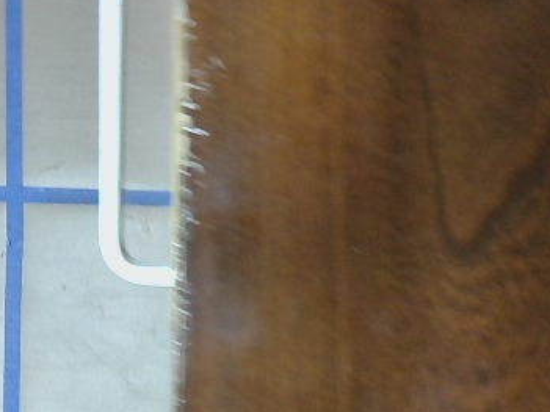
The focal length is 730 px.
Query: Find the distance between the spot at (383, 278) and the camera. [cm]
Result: ~25 cm
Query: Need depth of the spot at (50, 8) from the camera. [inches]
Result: ~17 in
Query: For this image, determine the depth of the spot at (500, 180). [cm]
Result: ~25 cm
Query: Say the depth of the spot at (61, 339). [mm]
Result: ~432 mm
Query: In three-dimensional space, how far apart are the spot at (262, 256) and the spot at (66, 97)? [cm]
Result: ~23 cm
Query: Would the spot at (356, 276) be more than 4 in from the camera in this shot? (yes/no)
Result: yes
